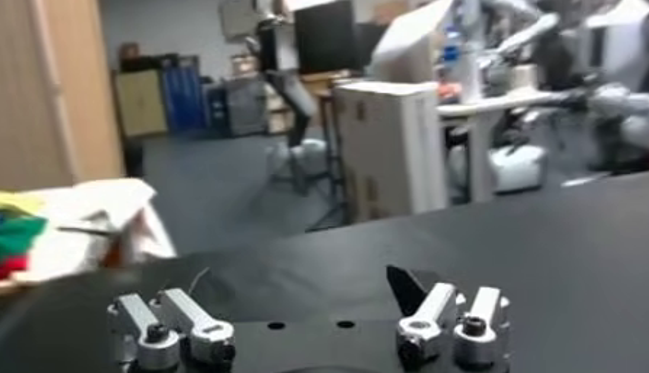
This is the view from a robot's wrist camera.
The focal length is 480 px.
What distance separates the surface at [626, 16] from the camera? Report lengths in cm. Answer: 189.2 centimetres
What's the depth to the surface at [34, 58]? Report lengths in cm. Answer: 183.2 centimetres
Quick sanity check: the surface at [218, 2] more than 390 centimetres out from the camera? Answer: yes
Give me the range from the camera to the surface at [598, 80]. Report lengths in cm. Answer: 178.6 centimetres
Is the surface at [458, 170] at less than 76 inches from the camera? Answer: no
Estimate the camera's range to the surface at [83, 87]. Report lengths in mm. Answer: 2150 millimetres
